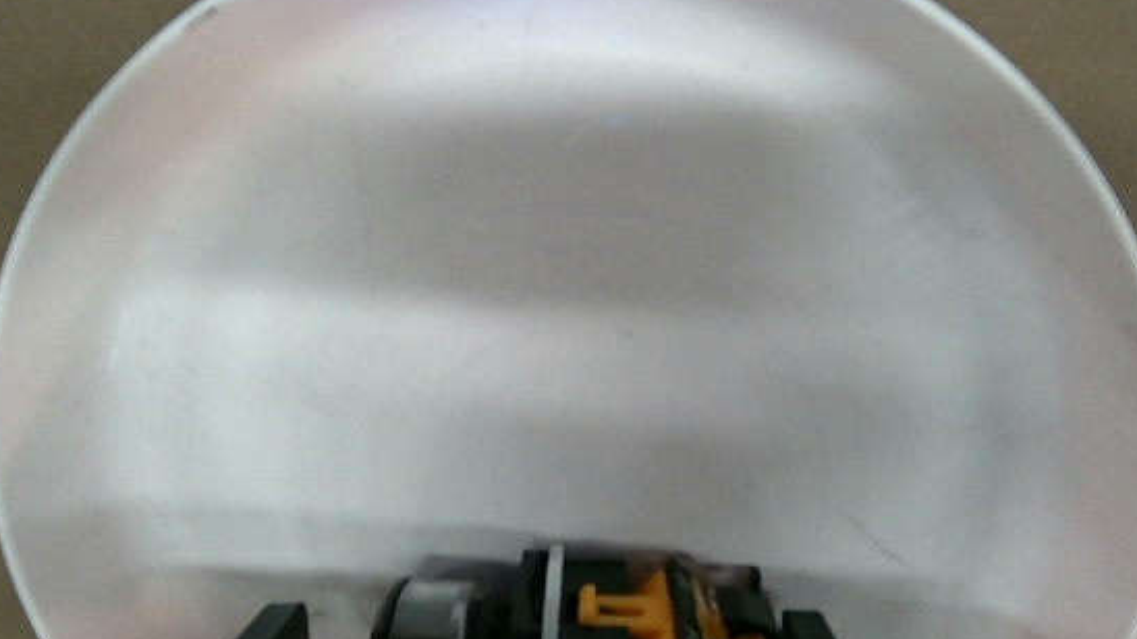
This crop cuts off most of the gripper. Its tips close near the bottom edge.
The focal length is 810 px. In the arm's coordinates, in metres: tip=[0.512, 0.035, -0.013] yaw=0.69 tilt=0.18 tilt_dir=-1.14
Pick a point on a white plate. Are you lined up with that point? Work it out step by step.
White plate: at (513, 220)
Spot straight below the gripper: (551, 629)
Gap right in the image: about -0.002 m
Gap up in the image: about 0.085 m
Image right, in the arm's axes = (cos(yaw), sin(yaw)) = (cos(0.69), sin(0.69)) = (0.771, 0.637)
Image up, in the arm's axes = (-sin(yaw), cos(yaw)) = (-0.637, 0.771)
Move = gap right * image right + gap up * image up = -0.002 * (0.771, 0.637) + 0.085 * (-0.637, 0.771) = (-0.056, 0.064) m
Goal = tip + move = (0.512, 0.035) + (-0.056, 0.064) = (0.456, 0.099) m
Length of the move = sqrt((-0.056)^2 + 0.064^2) = 0.085 m
Lined up (within 0.02 m)? 0.085 >= 0.02, so no
